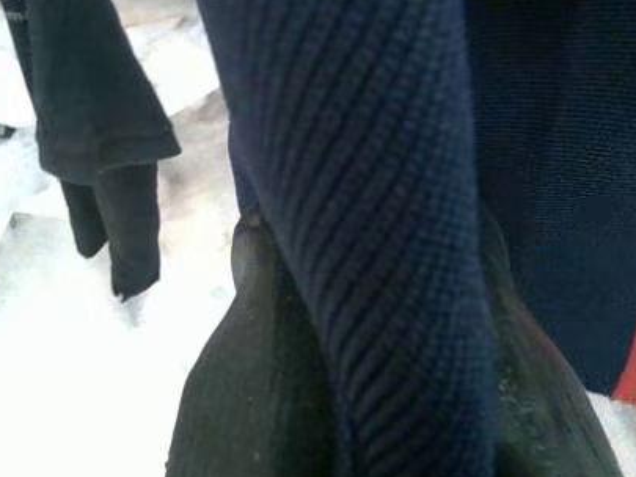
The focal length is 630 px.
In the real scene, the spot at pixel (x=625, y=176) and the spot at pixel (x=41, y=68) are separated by 16.6 in, point to point.
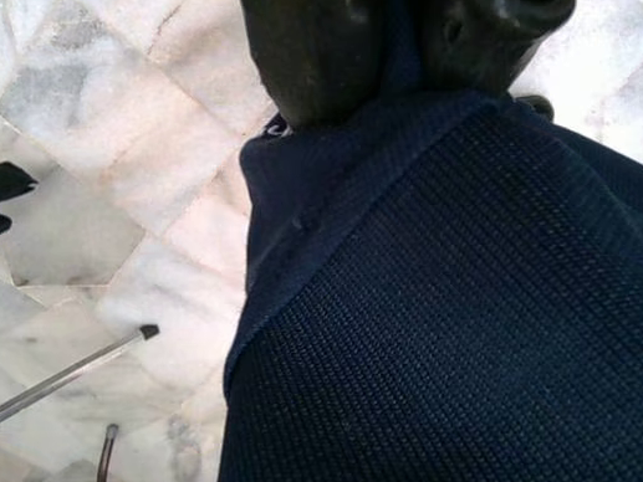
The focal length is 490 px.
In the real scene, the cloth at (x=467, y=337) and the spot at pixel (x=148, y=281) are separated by 36.8 in, point to point.
